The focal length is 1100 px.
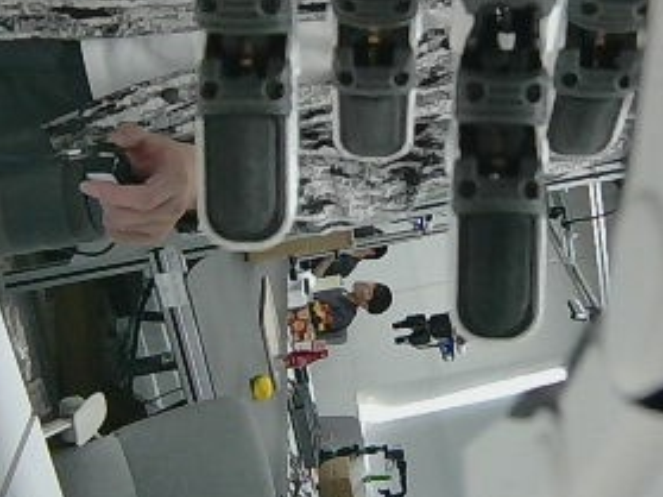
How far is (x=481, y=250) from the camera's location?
0.707 feet

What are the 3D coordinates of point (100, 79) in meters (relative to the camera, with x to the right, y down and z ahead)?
(-0.222, -0.163, 1.063)

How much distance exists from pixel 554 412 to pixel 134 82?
1.003 m

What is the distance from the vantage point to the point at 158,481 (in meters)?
2.221

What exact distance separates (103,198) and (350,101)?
2.317 feet

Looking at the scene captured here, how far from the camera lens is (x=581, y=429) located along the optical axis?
94 mm

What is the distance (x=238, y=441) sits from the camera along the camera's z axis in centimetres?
225.3

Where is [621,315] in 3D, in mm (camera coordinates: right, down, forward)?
(23, 5, 88)

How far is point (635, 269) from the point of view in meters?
0.086

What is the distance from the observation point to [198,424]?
227.9 centimetres

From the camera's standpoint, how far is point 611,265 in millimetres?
89

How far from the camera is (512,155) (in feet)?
0.684

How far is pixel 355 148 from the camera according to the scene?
228 millimetres

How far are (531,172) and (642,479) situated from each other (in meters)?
0.123

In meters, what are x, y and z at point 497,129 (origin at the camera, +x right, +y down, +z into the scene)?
(0.032, -0.023, 0.207)
